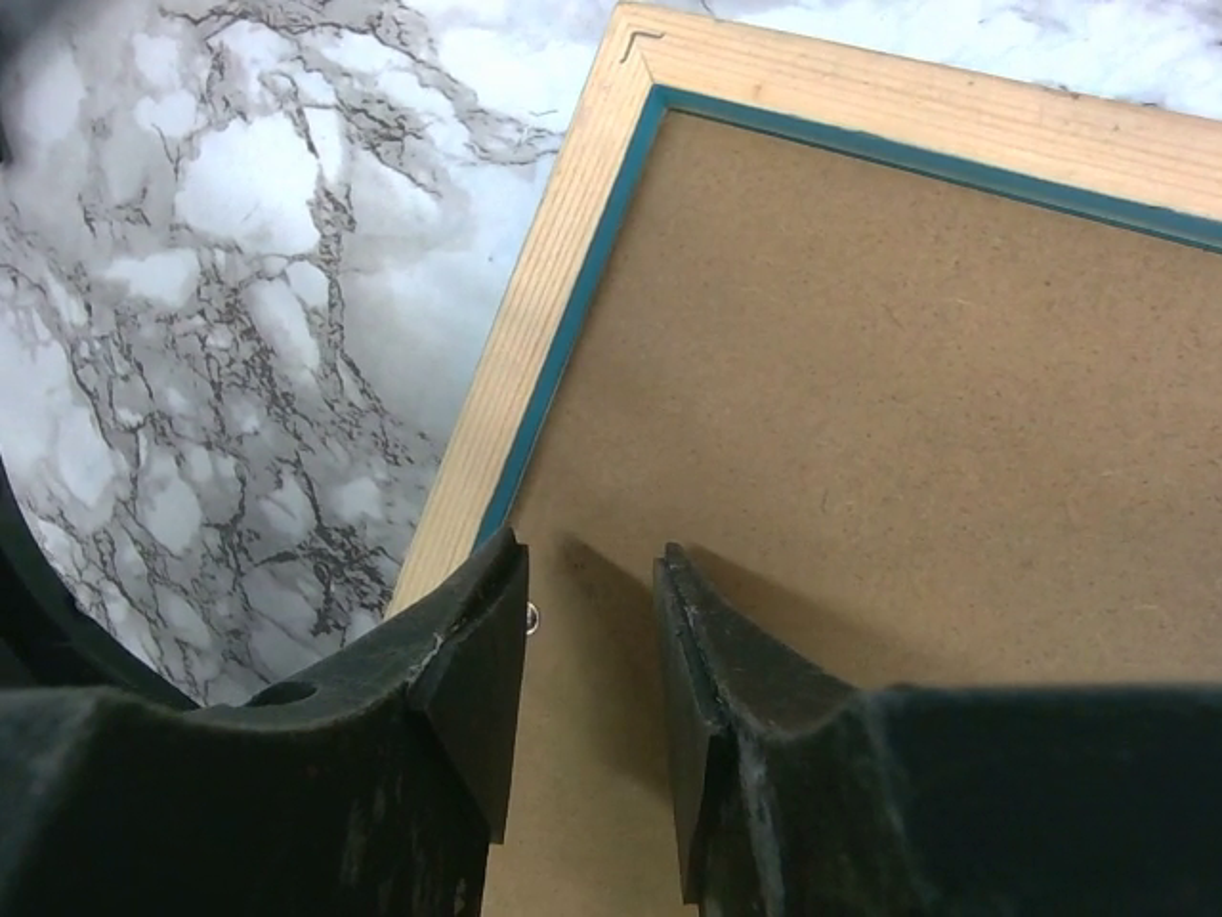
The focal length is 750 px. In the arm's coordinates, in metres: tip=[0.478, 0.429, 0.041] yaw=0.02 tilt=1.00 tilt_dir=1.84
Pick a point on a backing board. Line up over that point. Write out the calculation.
Backing board: pixel (898, 383)
Where the gripper would land: (607, 560)
Offset right in the picture ≈ 0.059 m
Offset up in the picture ≈ 0.032 m
Picture right, in the arm's axes = (cos(yaw), sin(yaw)) = (cos(0.02), sin(0.02)) = (1.000, 0.020)
Picture up, in the arm's axes = (-sin(yaw), cos(yaw)) = (-0.020, 1.000)
Move = offset right · picture right + offset up · picture up = 0.059 · (1.000, 0.020) + 0.032 · (-0.020, 1.000) = (0.058, 0.033) m
Goal = tip + move = (0.478, 0.429) + (0.058, 0.033) = (0.536, 0.462) m
Length of the move = √(0.058² + 0.033²) = 0.067 m
Lined up before the move (within 0.02 m)? 0.067 ≥ 0.02, so no
